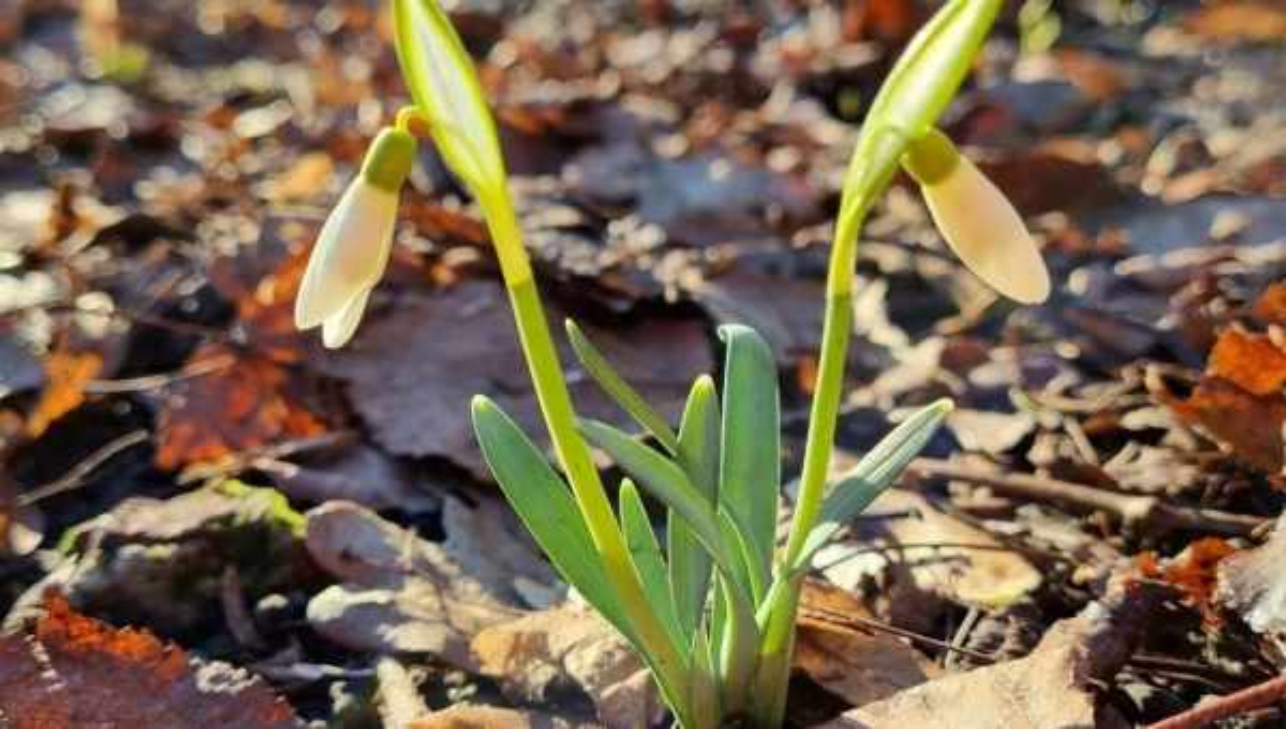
The strap-shaped leaf near (751, 442) sits 27.3 cm from the camera.
The dry stick near (1098, 498) and the green stalk near (575, 444) are 9.7 cm apart.
The z-distance from the camera to the curled dry leaf near (489, 363) is 37.6 cm.
The white snowdrop flower near (354, 243) sits 23.5 cm from the camera.
